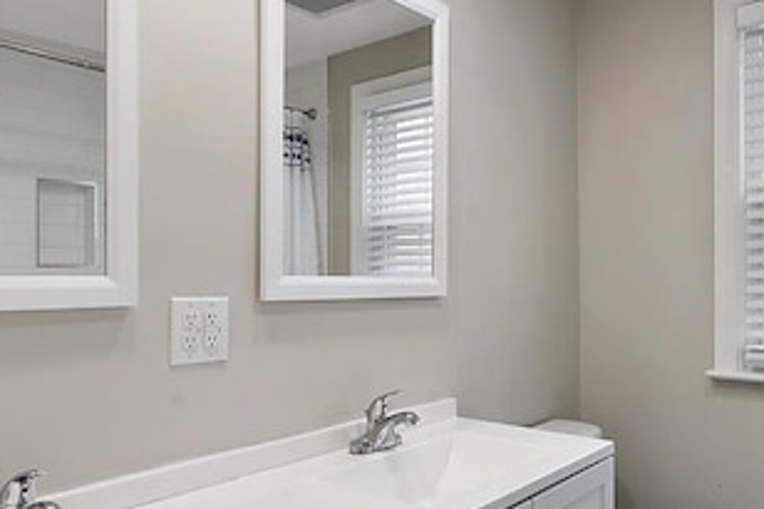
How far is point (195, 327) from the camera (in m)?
1.379
